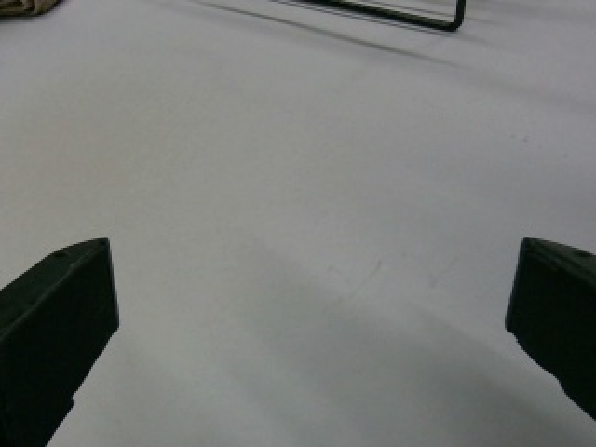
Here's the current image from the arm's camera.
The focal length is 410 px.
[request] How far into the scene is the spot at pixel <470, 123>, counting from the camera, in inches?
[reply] 6.7 in
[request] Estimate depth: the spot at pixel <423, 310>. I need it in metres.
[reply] 0.128 m
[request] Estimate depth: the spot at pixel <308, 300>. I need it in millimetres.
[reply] 136 mm
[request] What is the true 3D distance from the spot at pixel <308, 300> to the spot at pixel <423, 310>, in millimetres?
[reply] 36 mm
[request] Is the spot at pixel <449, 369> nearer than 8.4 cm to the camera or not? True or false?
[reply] false
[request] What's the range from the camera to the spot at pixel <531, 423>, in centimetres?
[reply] 10.5 cm
